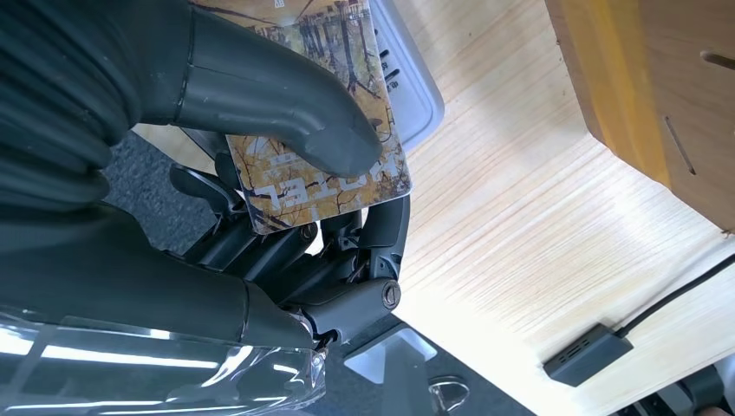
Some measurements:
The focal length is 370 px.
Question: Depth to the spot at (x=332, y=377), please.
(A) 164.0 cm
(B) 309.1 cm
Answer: (A) 164.0 cm

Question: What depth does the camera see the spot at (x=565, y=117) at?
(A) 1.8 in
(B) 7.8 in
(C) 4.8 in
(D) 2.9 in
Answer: (B) 7.8 in

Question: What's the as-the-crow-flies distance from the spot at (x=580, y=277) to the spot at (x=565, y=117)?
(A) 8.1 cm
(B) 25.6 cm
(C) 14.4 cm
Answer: (C) 14.4 cm

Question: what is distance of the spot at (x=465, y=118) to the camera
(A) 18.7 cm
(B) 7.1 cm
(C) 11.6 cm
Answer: (A) 18.7 cm

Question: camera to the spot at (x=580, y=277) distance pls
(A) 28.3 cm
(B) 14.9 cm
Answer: (A) 28.3 cm

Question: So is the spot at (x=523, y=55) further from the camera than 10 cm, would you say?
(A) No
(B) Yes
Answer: (B) Yes

